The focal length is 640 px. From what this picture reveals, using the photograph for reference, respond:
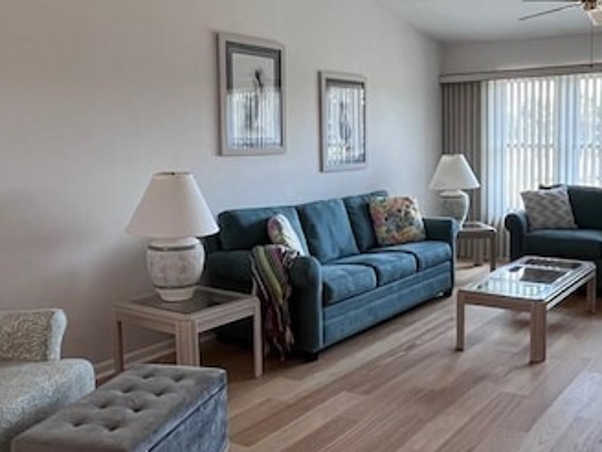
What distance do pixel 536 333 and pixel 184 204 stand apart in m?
2.15

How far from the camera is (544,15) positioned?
5601 mm

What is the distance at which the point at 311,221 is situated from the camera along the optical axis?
4.83m

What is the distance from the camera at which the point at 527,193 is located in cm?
575

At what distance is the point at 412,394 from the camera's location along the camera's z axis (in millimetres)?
3400

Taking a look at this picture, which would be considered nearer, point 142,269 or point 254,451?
point 254,451

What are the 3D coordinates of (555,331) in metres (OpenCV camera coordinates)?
(1.79, 0.74, 4.28)

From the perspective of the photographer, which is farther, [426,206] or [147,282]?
[426,206]

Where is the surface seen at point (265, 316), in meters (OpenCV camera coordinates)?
(-0.20, 0.55, 4.00)

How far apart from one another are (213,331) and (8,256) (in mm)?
1472

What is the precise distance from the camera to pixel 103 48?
384cm

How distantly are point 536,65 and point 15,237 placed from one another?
17.0ft

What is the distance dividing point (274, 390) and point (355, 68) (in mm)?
3198

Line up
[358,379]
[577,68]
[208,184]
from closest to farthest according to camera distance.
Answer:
[358,379]
[208,184]
[577,68]

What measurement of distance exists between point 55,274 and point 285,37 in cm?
243

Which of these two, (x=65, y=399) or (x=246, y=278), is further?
(x=246, y=278)

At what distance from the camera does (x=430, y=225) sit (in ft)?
17.9

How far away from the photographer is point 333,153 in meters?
5.53

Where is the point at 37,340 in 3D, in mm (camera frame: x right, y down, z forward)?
(-1103, 484, 2972)

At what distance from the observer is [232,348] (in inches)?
174

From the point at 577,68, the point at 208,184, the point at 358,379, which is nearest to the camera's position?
the point at 358,379

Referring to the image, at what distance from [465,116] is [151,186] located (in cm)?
449

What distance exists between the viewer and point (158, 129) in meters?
4.18
